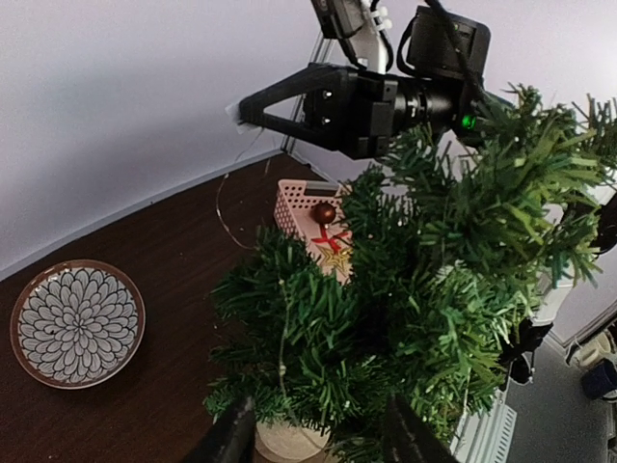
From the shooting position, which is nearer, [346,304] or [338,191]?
[346,304]

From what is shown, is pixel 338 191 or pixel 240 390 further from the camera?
pixel 338 191

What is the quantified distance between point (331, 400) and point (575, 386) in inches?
33.77

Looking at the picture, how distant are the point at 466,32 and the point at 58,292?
1.967ft

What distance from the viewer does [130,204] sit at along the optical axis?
589 mm

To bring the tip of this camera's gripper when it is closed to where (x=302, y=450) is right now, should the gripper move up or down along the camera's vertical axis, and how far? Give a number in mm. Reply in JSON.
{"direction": "down", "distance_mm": 193}

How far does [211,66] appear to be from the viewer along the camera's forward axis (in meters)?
0.54

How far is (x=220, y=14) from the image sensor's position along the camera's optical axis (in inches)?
18.46

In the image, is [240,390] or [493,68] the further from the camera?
[493,68]

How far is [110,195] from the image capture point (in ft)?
1.74

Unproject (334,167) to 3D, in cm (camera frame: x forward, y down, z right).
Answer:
(90.1, -21.0, 4.8)

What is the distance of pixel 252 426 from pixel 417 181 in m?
0.12

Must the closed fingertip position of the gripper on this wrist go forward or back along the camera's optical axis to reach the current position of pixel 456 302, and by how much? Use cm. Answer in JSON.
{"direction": "forward", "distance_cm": 3.6}

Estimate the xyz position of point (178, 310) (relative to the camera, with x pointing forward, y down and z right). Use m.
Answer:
(0.459, 0.104, -0.211)

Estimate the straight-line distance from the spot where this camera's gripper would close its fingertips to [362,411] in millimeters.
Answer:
76

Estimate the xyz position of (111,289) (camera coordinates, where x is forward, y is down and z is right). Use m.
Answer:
(0.418, 0.072, -0.309)

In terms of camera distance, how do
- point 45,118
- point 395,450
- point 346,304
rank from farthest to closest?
point 45,118 > point 346,304 > point 395,450

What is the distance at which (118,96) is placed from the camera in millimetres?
423

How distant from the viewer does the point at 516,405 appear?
515 millimetres

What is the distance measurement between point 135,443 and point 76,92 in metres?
0.49

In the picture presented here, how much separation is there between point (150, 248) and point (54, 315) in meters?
0.21

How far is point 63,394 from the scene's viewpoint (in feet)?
0.98

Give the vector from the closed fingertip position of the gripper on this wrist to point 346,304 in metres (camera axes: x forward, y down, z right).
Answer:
(0.067, -0.022, 0.014)

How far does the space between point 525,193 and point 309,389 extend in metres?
0.13

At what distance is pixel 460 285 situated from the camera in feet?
0.42

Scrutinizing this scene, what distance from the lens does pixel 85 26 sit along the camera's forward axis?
29.7 centimetres

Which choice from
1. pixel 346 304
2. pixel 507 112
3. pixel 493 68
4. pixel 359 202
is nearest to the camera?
pixel 507 112
